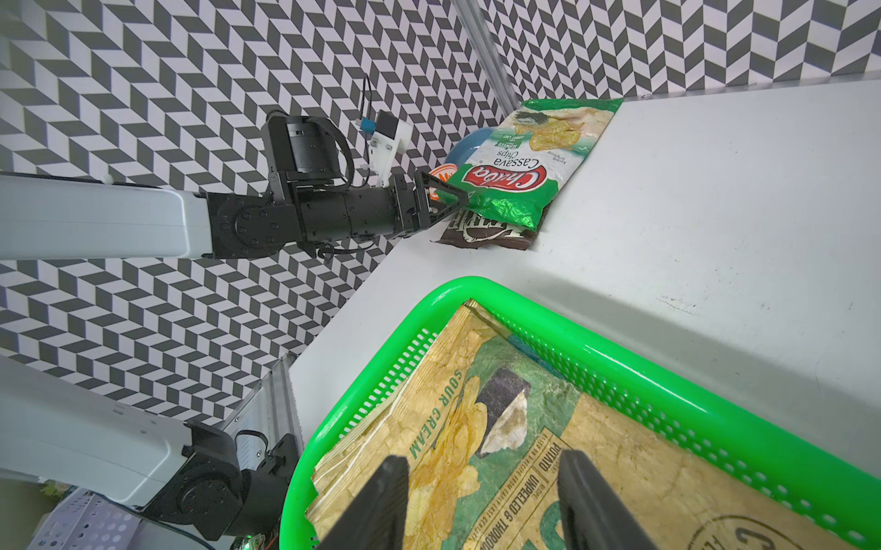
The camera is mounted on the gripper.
**Sideways, where's the brown bag near (487, 235) compared to the fingertips, in centimeters? A rough figure will do.**
My estimate is 4 cm to the right.

**How much farther forward along the approach axis is the green basket near (470, 284) than the fingertips, in centimeters? A rough figure will do.**
Approximately 20 cm.

**What is the forward (approach-axis) distance from the jaw tips to the brown bag near (487, 235), in centimeters? A rough figure will do.**
It's 36 cm.

**Does the hand's line of travel pass the green basket near (470, 284) at a distance of 2 cm or less? Answer yes or no.**
No

